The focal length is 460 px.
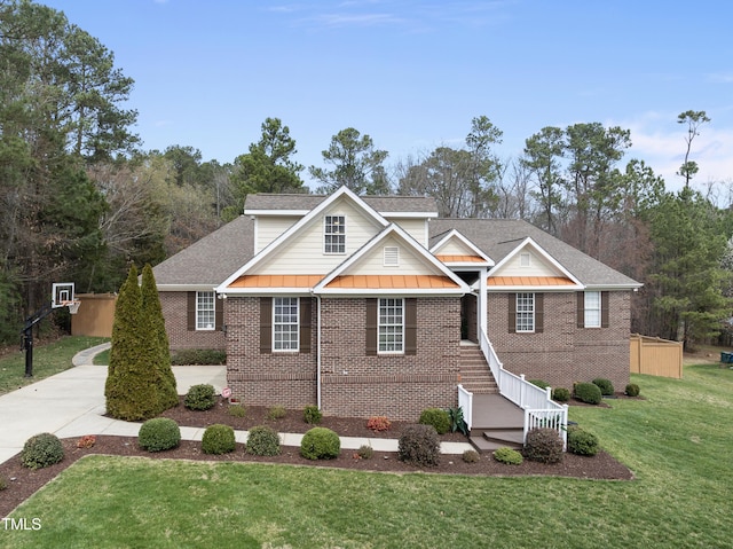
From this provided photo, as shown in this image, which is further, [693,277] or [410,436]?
[693,277]

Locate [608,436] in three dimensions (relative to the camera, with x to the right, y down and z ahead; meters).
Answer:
(6.99, 4.66, 13.18)

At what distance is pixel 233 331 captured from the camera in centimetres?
1356

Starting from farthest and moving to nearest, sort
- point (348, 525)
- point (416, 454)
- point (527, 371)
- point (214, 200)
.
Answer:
point (214, 200) > point (527, 371) > point (416, 454) > point (348, 525)

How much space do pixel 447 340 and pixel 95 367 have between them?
1510 cm

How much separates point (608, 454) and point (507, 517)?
16.1 feet

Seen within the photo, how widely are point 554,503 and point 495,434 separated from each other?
310 cm

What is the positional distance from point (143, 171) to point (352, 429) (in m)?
33.9

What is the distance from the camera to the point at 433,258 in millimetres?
13445

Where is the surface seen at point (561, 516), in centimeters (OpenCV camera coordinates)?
(360, 446, 842)

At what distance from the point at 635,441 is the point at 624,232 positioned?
30636 millimetres

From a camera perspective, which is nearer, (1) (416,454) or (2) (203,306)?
(1) (416,454)

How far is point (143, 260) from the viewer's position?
33688 millimetres

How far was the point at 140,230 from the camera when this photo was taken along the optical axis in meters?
33.5

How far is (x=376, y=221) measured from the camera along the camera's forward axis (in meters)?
14.6

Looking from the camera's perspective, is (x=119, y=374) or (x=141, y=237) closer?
(x=119, y=374)

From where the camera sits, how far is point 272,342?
1368 cm

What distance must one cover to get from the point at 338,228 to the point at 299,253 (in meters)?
1.48

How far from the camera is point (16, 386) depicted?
1543 centimetres

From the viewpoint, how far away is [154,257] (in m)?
33.6

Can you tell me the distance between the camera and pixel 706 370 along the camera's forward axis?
28031 mm

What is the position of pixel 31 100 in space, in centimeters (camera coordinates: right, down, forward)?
(-1501, -780, 2047)

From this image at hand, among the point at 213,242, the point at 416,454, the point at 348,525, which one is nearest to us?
the point at 348,525
